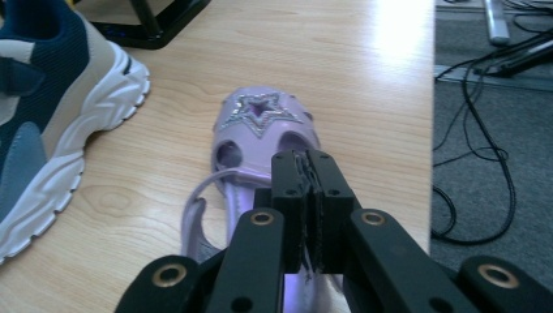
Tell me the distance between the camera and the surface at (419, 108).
22.1cm

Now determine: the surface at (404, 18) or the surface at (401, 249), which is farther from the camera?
the surface at (404, 18)

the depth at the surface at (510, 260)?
70.3cm

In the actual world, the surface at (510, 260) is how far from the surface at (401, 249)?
88.6cm

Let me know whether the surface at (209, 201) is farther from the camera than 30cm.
no

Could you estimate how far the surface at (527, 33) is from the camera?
125.4cm

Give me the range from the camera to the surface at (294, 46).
29.6cm

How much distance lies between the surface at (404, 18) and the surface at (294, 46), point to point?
12.6cm

